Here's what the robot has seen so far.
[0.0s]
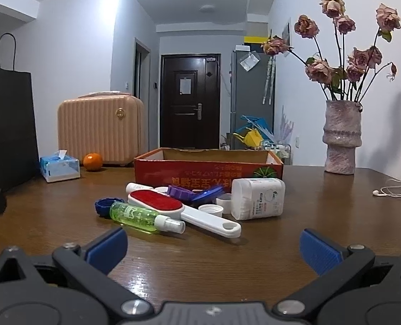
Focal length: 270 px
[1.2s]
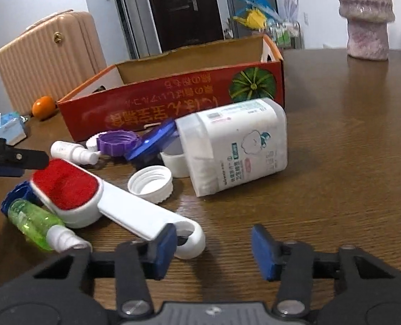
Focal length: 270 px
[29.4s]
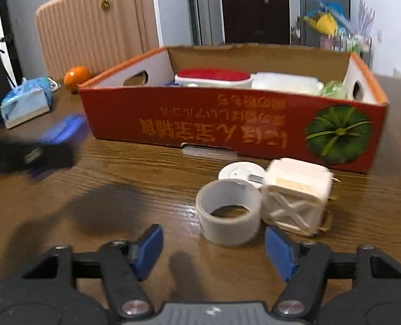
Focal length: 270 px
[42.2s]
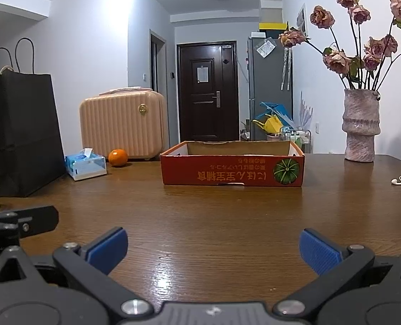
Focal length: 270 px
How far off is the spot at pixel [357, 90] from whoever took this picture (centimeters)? 71.0
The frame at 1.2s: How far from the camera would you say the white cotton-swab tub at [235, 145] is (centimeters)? 19.9
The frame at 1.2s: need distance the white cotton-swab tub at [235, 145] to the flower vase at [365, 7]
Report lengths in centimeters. 49.6
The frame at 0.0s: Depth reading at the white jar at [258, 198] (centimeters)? 41.7
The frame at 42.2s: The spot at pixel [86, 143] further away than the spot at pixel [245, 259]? yes
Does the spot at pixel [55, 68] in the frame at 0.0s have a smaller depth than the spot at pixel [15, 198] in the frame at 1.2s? no
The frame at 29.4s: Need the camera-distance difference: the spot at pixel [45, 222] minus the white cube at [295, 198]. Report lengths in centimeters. 5.1
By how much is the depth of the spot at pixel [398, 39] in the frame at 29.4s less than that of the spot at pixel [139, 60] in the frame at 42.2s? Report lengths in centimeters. 230.8
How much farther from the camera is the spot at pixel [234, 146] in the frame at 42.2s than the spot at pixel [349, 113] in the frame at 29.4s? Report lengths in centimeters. 60.7
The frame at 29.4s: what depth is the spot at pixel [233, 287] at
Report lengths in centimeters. 14.7
